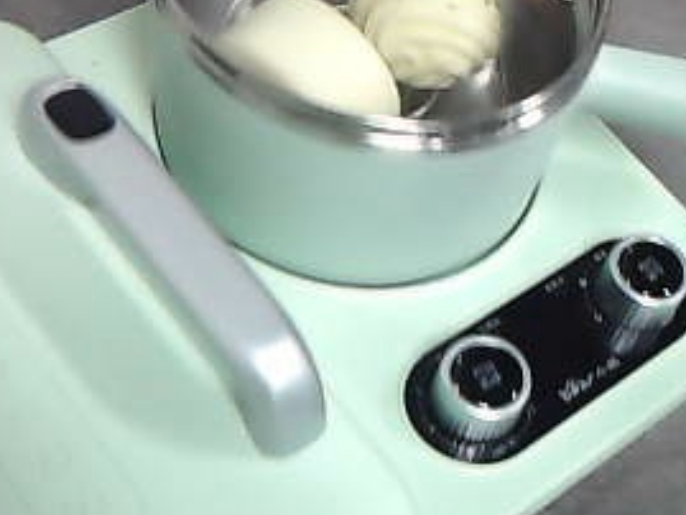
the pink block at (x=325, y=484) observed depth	pink block not found
